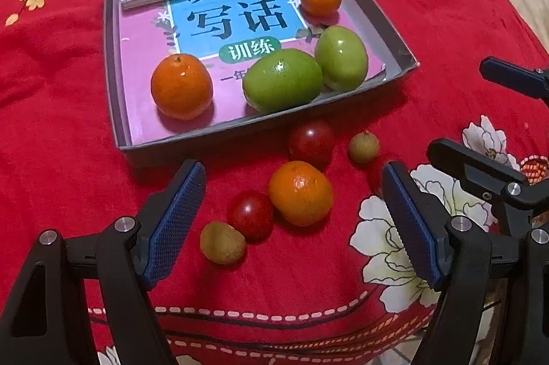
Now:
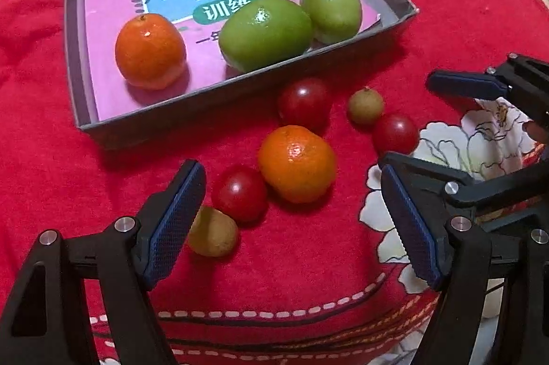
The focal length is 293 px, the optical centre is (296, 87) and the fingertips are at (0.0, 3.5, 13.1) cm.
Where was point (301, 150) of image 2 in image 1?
[304, 183]
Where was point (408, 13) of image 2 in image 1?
[410, 66]
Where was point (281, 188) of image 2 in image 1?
[285, 212]
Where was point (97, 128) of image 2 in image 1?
[133, 150]
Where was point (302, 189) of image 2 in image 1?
[303, 215]
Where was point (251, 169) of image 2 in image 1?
[262, 195]
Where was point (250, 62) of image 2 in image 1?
[268, 105]
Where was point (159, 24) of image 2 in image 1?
[192, 65]
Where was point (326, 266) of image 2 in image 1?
[317, 281]
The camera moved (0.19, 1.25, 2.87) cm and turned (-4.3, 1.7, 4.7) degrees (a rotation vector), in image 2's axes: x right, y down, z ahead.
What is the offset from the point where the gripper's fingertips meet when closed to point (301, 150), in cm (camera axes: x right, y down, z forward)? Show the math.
In image 1: (304, 183)
Lens distortion: small
Corrected for the turn = (304, 183) rotated by (4.3, -1.7, -4.7) degrees = (302, 159)
Parallax in y = 159 - 150 = 9 px, too small to triangulate
Depth ≈ 14.0 cm
Right of the camera = (x - centre x) · depth / focal length = (301 - 296) · 14.0 / 293 = 0.2 cm
Down from the camera = (y - centre y) · depth / focal length = (150 - 87) · 14.0 / 293 = 3.0 cm
Offset = (right, down, depth) - fingertips = (0.2, 3.0, 14.0) - (0.0, 3.5, 13.1) = (0.2, -0.5, 0.9) cm
Is that point where the fingertips would close? maybe
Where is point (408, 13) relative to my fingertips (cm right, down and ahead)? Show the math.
In image 1: (410, 66)
Lens distortion: too large to triangulate
Depth ≈ 19.0 cm
Right of the camera ≈ 7.9 cm
Down from the camera ≈ -5.2 cm
Offset = (right, down, depth) - fingertips = (7.9, -5.2, 19.0) - (0.0, 3.5, 13.1) = (7.9, -8.7, 5.9) cm
Is that point where the fingertips would close? no
